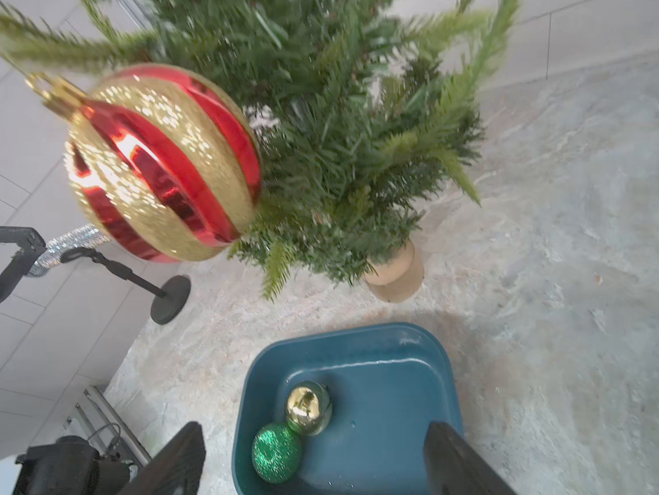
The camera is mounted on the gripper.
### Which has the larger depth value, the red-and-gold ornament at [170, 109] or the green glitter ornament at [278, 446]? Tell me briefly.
the green glitter ornament

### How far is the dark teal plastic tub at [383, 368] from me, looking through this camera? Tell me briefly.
The dark teal plastic tub at [383, 368] sits about 361 mm away.

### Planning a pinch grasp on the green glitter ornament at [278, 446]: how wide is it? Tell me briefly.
Somewhere near 56 mm.

